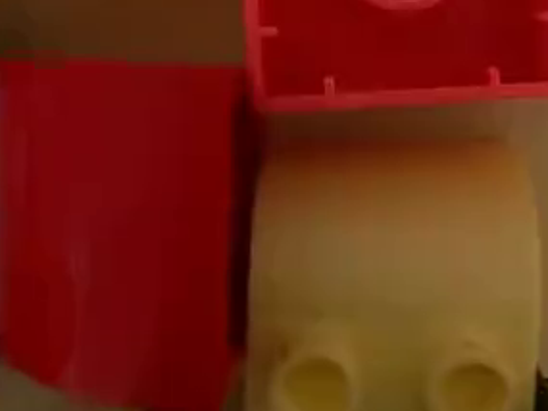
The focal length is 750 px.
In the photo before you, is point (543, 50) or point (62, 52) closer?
point (543, 50)

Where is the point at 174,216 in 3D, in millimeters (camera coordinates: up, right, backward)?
(-1, -9, -73)

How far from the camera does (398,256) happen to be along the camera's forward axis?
0.256 feet

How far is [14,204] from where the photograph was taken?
0.08 metres

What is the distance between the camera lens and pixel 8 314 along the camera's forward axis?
83 millimetres

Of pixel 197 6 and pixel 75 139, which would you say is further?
pixel 197 6

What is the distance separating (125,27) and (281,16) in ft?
0.10

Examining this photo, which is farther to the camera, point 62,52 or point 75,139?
point 62,52

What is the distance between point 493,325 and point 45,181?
1.88 inches

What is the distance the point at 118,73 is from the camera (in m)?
0.07

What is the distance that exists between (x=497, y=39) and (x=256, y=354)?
0.135 ft

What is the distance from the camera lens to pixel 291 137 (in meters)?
0.10

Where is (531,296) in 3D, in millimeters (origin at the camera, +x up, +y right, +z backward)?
(-10, 27, -77)

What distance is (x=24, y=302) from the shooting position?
81mm

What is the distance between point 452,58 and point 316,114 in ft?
0.09

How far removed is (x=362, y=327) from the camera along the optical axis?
7.9 cm

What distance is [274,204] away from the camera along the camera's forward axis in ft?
0.26
